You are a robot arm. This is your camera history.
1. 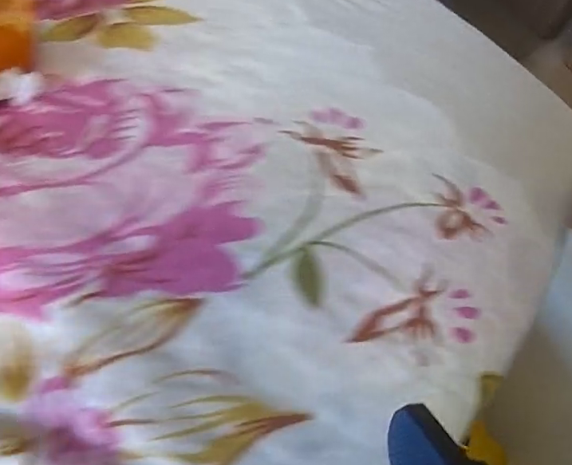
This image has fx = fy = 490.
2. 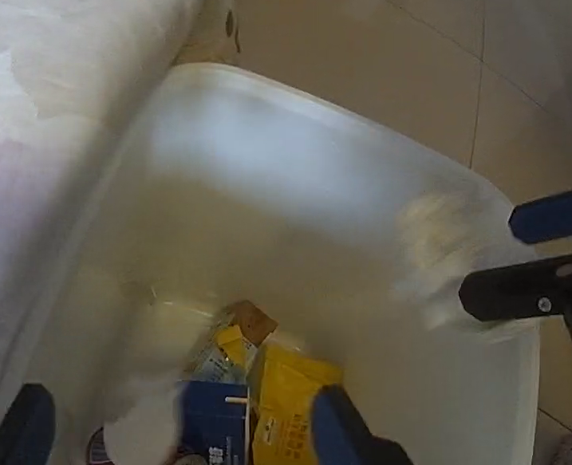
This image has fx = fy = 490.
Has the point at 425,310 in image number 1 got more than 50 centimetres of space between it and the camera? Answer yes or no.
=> no
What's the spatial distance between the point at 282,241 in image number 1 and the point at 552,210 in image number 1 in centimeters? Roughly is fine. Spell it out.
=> eighteen centimetres
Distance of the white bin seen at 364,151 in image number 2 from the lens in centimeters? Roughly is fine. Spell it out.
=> twenty-five centimetres
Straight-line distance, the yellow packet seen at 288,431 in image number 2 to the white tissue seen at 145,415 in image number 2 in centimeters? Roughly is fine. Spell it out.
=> eleven centimetres
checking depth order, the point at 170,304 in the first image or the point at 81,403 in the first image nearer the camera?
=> the point at 81,403 in the first image
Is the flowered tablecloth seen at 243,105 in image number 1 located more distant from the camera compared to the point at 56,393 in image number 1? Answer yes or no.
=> yes
